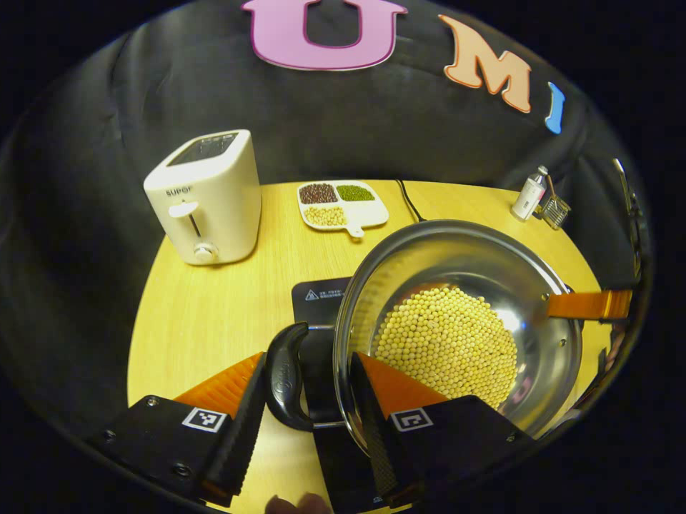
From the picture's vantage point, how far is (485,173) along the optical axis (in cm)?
53.1

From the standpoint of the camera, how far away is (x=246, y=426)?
64 millimetres

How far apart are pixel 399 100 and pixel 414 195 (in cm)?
24.0

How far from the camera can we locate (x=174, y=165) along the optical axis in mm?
204

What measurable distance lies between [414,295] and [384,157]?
0.392m

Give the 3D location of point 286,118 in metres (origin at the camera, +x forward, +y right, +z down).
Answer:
(0.347, -0.096, -0.298)

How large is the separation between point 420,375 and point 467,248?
5.60 inches

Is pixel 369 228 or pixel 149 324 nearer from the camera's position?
pixel 149 324

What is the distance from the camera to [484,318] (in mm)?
205

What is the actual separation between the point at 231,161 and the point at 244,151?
0.187 feet

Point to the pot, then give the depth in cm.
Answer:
(460, 314), 20.7 cm

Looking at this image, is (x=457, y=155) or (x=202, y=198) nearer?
(x=202, y=198)

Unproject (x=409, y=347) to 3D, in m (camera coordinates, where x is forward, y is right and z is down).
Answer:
(0.182, 0.062, 0.089)

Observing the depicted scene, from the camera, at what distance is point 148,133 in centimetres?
24.9

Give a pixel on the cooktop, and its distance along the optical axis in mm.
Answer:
(321, 293), 233 mm

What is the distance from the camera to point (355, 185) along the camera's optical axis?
1.480ft

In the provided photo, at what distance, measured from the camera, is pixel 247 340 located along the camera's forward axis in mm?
225

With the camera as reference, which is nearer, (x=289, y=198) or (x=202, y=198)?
(x=202, y=198)

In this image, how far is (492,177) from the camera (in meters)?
0.544
